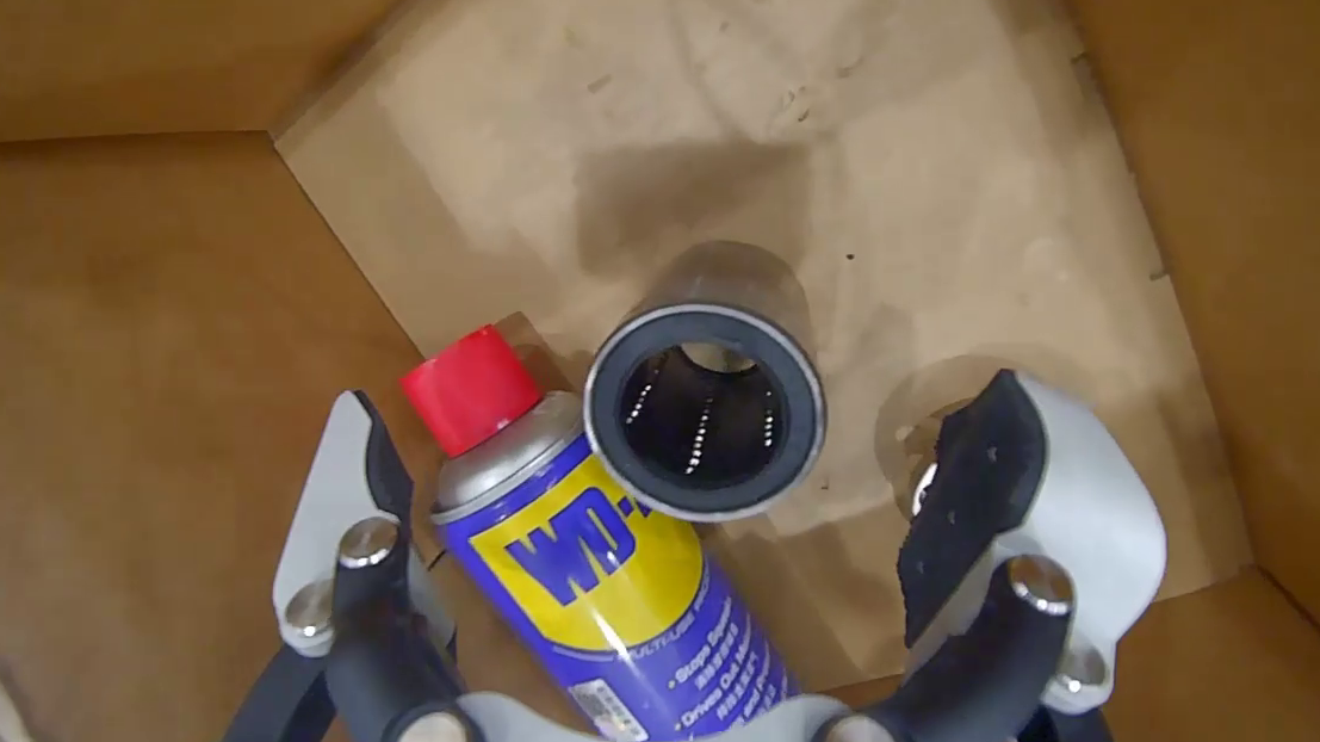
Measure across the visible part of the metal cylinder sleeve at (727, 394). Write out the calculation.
Physical size ≈ 4.9 cm
Edges: (631, 313), (811, 466)
Apparent size = √((811 - 631)² + (466 - 313)²) = 236 px
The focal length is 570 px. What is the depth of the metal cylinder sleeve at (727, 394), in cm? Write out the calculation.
Depth = focal length × physical size / apparent size = 570 × 4.9 / 236 = 11.8 cm
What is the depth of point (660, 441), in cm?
13.5
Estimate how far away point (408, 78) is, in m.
0.17
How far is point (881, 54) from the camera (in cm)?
14.6
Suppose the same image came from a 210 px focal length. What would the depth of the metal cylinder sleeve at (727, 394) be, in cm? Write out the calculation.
Depth = focal length × physical size / apparent size = 210 × 4.9 / 236 = 4.4 cm
